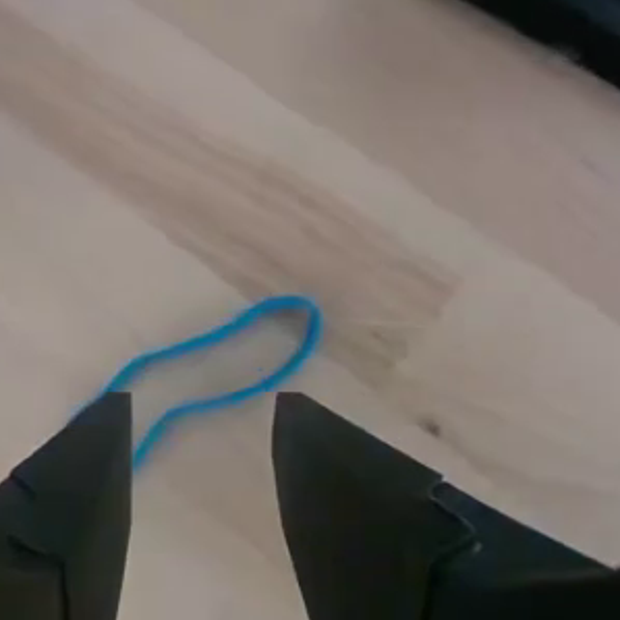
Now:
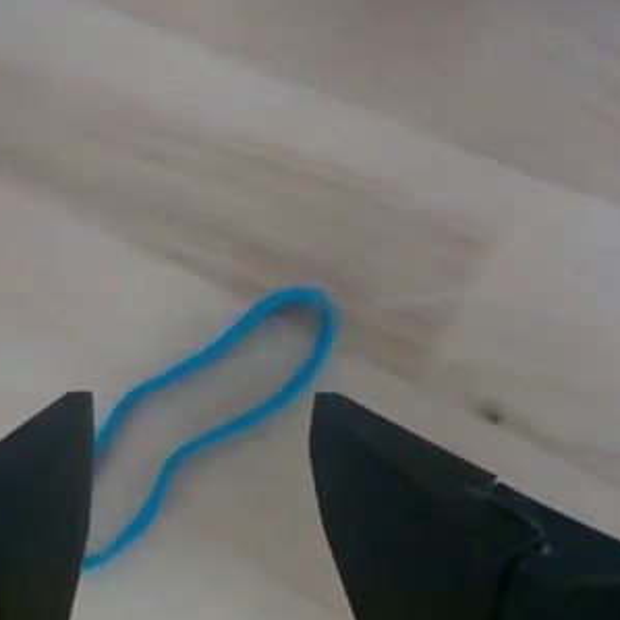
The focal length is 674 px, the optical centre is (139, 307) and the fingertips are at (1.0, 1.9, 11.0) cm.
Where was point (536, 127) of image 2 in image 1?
[509, 207]
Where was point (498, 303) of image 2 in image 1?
[456, 341]
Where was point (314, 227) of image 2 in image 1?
[317, 249]
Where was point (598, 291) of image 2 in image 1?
[534, 345]
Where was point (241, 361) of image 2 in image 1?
[237, 347]
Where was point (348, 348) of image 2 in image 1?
[327, 352]
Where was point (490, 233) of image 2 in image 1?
[460, 283]
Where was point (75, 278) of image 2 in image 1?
[108, 254]
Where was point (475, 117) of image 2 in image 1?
[463, 188]
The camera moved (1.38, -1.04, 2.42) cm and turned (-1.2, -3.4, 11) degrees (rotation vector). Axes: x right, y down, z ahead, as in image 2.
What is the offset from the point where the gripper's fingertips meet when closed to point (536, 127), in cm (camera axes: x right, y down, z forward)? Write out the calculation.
In image 1: (509, 207)
Lens distortion: small, but there's too little parallax to triangulate reliably
Estimated depth ~ 13.1 cm
Right of the camera = (x - centre x) * depth / focal length = (536 - 139) * 13.1 / 674 = 7.7 cm
Down from the camera = (y - centre y) * depth / focal length = (127 - 307) * 13.1 / 674 = -3.5 cm
Offset = (right, down, depth) - fingertips = (7.7, -3.5, 13.1) - (1.0, 1.9, 11.0) = (6.7, -5.4, 2.1) cm
Between the fingers? no
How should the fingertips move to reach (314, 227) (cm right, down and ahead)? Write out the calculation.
In image 1: (317, 249)
Lens distortion: small
Corrected for the turn = (317, 249) rotated by (1.2, 3.4, -11) degrees = (345, 196)
Parallax in x = 345 - 314 = 31 px
Pixels from centre = 345 - 139 = 206 px
Depth = (focal length * move right - pixels from centre * move ahead) / parallax = (674 * 1.38 - 206 * 2.42) / 31 = (930.12 - 498.52) / 31 = 431.6 / 31 = 13.9 cm
Right of the camera = (x - centre x) * depth / focal length = (314 - 139) * 13.9 / 674 = 3.6 cm
Down from the camera = (y - centre y) * depth / focal length = (227 - 307) * 13.9 / 674 = -1.6 cm
Offset = (right, down, depth) - fingertips = (3.6, -1.6, 13.9) - (1.0, 1.9, 11.0) = (2.6, -3.5, 2.9) cm
Between the fingers? no
